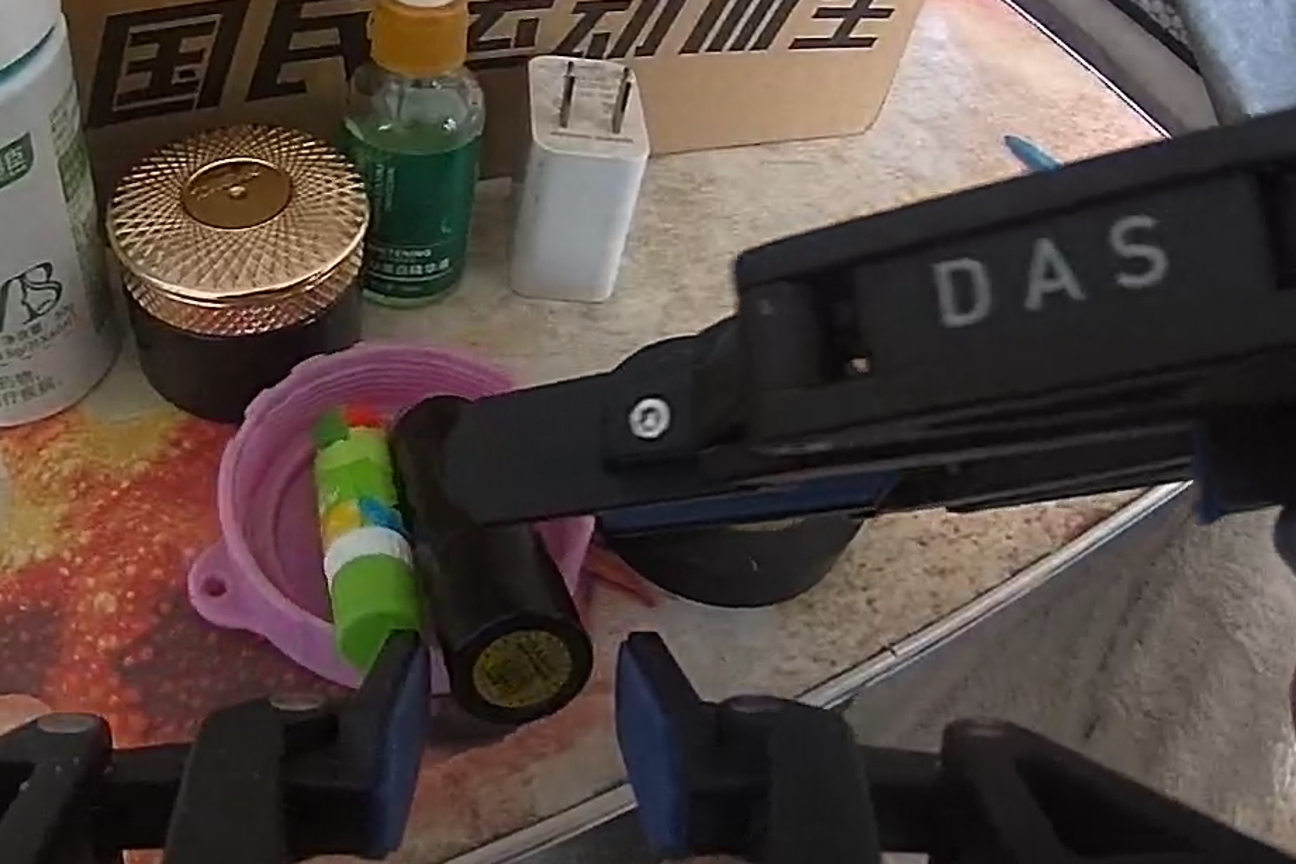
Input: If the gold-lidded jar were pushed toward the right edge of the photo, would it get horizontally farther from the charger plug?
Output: no
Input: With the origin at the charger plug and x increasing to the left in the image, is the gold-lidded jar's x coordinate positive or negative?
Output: positive
